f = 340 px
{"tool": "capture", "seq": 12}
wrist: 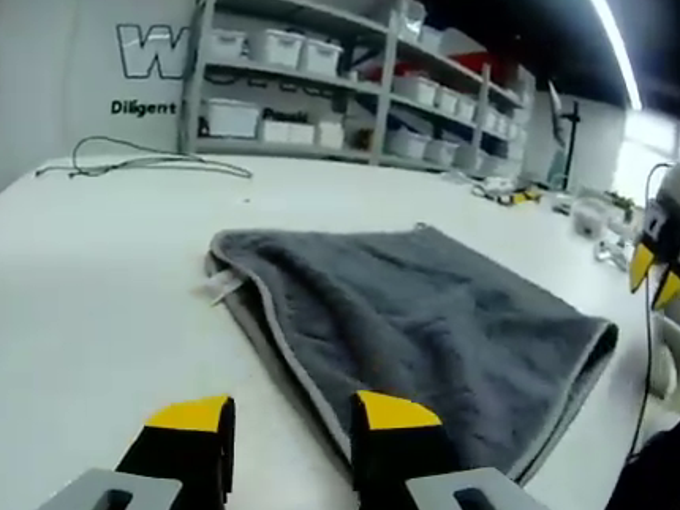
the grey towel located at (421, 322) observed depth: 10 inches
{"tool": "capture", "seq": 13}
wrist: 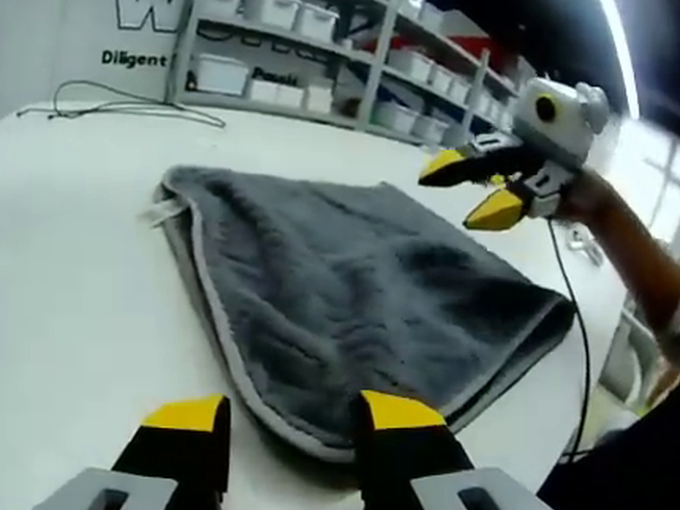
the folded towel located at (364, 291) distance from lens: 8 inches
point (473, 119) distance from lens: 156 inches
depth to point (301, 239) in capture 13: 10 inches
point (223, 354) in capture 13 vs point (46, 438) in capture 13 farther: point (223, 354) in capture 13
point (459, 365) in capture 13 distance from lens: 7 inches
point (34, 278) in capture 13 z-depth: 6 inches
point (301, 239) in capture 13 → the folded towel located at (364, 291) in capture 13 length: 3 inches
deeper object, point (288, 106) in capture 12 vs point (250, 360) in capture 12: point (288, 106) in capture 12
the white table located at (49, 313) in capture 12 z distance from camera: 7 inches
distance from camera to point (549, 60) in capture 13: 149 inches
